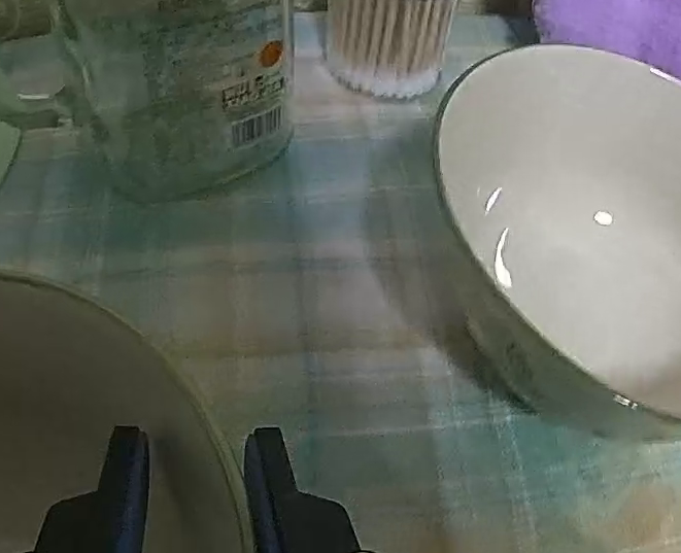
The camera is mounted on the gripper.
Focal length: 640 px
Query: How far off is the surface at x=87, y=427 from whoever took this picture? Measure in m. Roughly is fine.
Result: 0.13 meters
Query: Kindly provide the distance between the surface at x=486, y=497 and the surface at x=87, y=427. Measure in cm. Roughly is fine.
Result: 11 centimeters
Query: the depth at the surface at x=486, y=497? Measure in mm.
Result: 172 millimeters
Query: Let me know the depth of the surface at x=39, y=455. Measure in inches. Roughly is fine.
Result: 5 inches
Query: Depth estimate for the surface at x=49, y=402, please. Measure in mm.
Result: 127 millimeters
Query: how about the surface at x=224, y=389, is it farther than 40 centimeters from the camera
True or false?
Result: False
